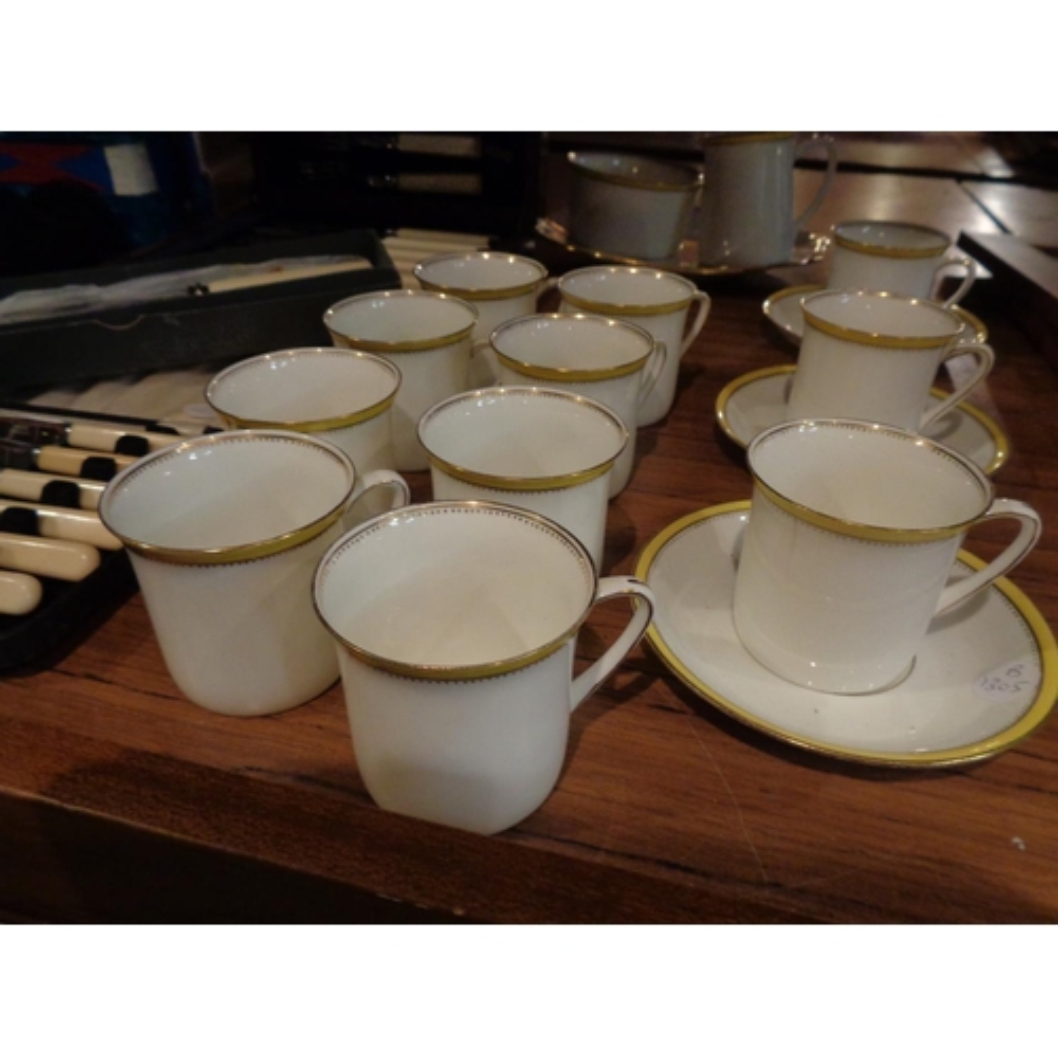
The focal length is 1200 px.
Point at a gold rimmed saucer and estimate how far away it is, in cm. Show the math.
Pixel: (773, 398)
Opposite edges: (718, 396), (1008, 441)
Size in pixels = sqrt((1008 - 718)^2 + (441 - 396)^2) = 293 px
True size: about 11.6 cm
Distance = focal length * true size / size in pixels = 1200 * 11.6 / 293 = 47.5 cm
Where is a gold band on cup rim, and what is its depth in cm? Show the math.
Pixel: (458, 669)
Opposite edges: (314, 606), (597, 582)
Size in pixels = sqrt((597 - 314)^2 + (606 - 582)^2) = 284 px
True size: about 6.5 cm
Distance = focal length * true size / size in pixels = 1200 * 6.5 / 284 = 27.5 cm
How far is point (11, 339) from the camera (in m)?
0.454
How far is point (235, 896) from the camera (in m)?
0.300
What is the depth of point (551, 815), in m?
0.313
